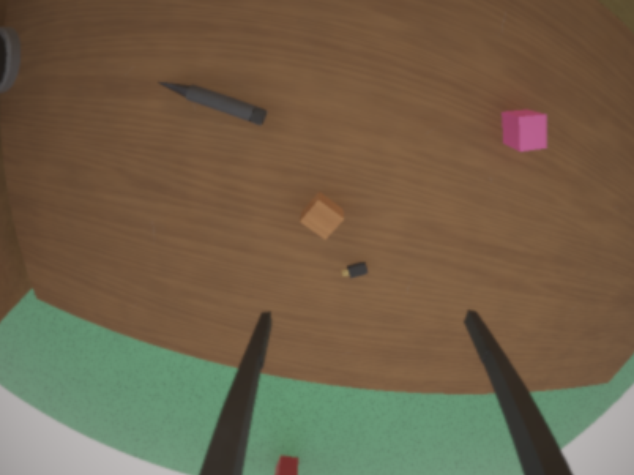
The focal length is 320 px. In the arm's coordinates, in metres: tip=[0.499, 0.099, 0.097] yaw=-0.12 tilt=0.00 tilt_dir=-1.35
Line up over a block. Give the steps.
Block: at (322, 215)
Going straight down, the gripper lands at: (348, 178)
Error right in the image ≈ -0.024 m
Error up in the image ≈ -0.028 m
Image right, in the arm's axes = (cos(yaw), sin(yaw)) = (cos(-0.12), sin(-0.12)) = (0.993, -0.120)
Image up, in the arm's axes = (-sin(yaw), cos(yaw)) = (0.120, 0.993)
Move = error right × image right + error up × image up = -0.024 × (0.993, -0.120) + (-0.028) × (0.120, 0.993) = (-0.027, -0.025) m
Target = tip + move = (0.499, 0.099) + (-0.027, -0.025) = (0.472, 0.074) m
Distance to move = √((-0.027)² + (-0.025)²) = 0.037 m
Already lined up (within 0.02 m)? 0.037 ≥ 0.02, so no
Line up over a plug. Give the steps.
Plug: at (355, 270)
Going straight down, the gripper lands at: (348, 178)
Error right in the image ≈ 0.012 m
Error up in the image ≈ -0.099 m
Image right, in the arm's axes = (cos(yaw), sin(yaw)) = (cos(-0.12), sin(-0.12)) = (0.993, -0.120)
Image up, in the arm's axes = (-sin(yaw), cos(yaw)) = (0.120, 0.993)
Move = error right × image right + error up × image up = 0.012 × (0.993, -0.120) + (-0.099) × (0.120, 0.993) = (0.000, -0.100) m
Target = tip + move = (0.499, 0.099) + (0.000, -0.100) = (0.499, -0.001) m
Distance to move = √(0.000² + (-0.100)²) = 0.100 m
Already lined up (within 0.02 m)? 0.100 ≥ 0.02, so no
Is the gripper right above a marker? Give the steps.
Marker: at (220, 101)
Going straight down, the gripper lands at: (348, 178)
Error right in the image ≈ -0.114 m
Error up in the image ≈ 0.077 m
Image right, in the arm's axes = (cos(yaw), sin(yaw)) = (cos(-0.12), sin(-0.12)) = (0.993, -0.120)
Image up, in the arm's axes = (-sin(yaw), cos(yaw)) = (0.120, 0.993)
Move = error right × image right + error up × image up = -0.114 × (0.993, -0.120) + 0.077 × (0.120, 0.993) = (-0.104, 0.090) m
Target = tip + move = (0.499, 0.099) + (-0.104, 0.090) = (0.395, 0.189) m
Distance to move = √((-0.104)² + 0.090²) = 0.138 m
Lined up (within 0.02 m)? 0.138 ≥ 0.02, so no
